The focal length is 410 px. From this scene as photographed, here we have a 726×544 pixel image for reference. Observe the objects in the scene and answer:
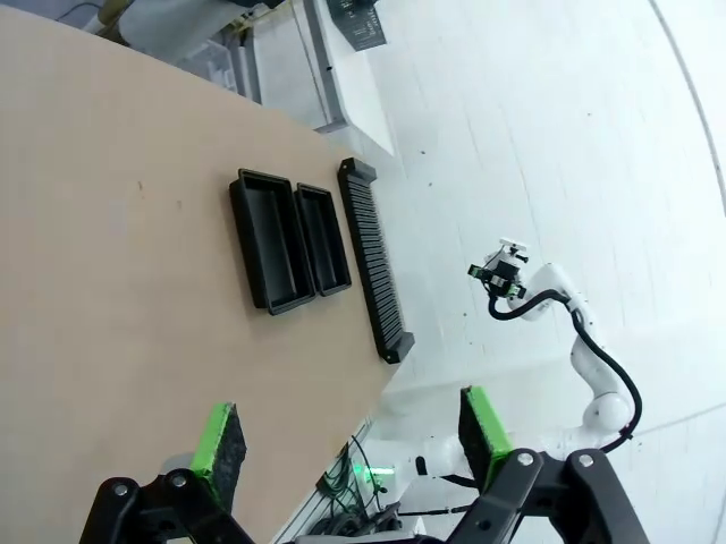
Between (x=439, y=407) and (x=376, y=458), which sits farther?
(x=439, y=407)

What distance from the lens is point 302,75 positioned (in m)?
2.372

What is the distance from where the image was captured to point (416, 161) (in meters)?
2.063

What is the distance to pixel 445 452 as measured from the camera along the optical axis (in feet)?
3.183

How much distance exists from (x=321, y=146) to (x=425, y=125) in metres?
1.363

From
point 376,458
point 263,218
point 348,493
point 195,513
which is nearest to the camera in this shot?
point 195,513

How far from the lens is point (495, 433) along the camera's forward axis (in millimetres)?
110

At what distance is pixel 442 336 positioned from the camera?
205.1cm

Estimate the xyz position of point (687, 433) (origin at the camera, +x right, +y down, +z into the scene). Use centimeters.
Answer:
(174.7, 83.5, 158.1)

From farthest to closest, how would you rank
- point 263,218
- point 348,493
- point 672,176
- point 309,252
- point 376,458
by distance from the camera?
point 672,176 → point 376,458 → point 348,493 → point 309,252 → point 263,218

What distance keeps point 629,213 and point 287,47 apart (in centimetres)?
228.6

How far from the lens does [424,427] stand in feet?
6.907

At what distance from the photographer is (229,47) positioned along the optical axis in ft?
7.476

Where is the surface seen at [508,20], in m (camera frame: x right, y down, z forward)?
(0.792, -1.386, 1.813)

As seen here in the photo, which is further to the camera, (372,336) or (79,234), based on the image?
(372,336)

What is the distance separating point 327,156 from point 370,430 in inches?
29.78

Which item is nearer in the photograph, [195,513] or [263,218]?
[195,513]

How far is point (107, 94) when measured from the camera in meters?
0.321

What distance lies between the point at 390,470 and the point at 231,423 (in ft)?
3.209

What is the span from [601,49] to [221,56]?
2.184 metres

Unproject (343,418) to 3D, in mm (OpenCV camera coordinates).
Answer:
(-32, 240, 671)

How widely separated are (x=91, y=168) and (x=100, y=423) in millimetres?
218

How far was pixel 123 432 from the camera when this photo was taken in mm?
281
